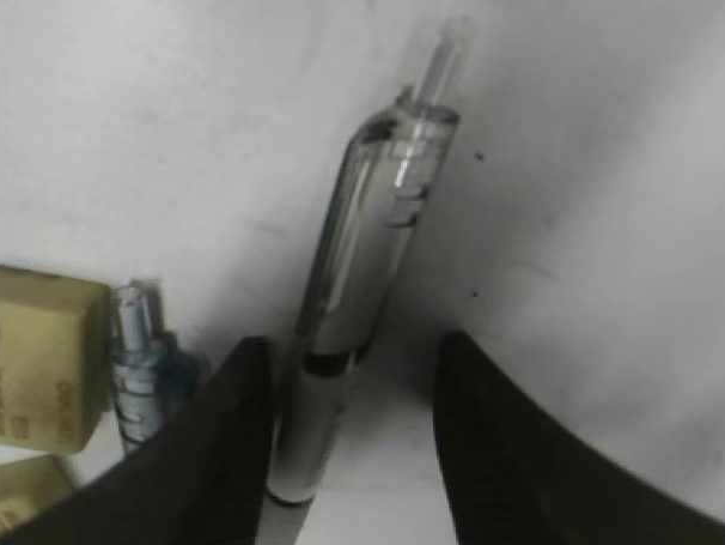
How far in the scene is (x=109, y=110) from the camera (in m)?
0.094

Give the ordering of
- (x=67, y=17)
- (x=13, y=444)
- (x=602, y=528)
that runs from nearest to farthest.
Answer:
(x=602, y=528)
(x=67, y=17)
(x=13, y=444)

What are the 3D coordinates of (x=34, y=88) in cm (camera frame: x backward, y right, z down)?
(-9.2, -5.1, -2.9)

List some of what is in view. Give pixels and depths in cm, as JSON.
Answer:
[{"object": "grey pen", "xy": [359, 266], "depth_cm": 10.1}, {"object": "desk", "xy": [598, 230], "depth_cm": 10.6}]

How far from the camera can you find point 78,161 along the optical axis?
0.319ft

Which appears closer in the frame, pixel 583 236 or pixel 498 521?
pixel 498 521

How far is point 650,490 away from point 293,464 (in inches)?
2.73

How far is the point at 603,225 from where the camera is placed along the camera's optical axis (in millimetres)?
106

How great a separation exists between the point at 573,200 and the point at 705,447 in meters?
0.070

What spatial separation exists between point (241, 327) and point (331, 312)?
20 mm

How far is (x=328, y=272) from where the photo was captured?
10.3cm

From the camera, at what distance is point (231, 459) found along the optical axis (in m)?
0.087

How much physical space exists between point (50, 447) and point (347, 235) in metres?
0.068

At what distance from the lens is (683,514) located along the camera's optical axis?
0.211ft

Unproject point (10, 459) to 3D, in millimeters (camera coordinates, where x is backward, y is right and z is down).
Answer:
(-127, -75, 40)

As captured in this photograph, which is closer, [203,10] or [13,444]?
[203,10]

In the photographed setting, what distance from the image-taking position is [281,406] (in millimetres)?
119

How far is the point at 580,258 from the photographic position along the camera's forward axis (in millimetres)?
109
